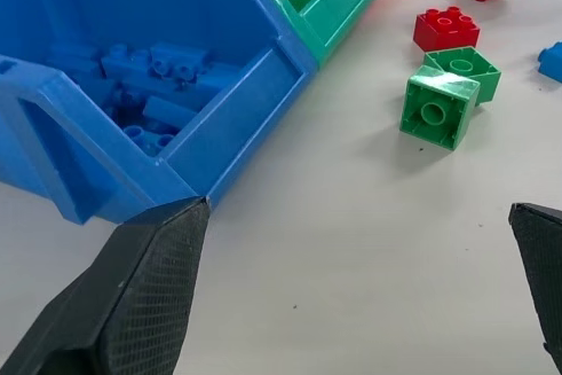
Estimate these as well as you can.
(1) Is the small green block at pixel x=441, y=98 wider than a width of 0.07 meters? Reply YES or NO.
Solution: NO
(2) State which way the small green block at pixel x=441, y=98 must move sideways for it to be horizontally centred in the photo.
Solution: left
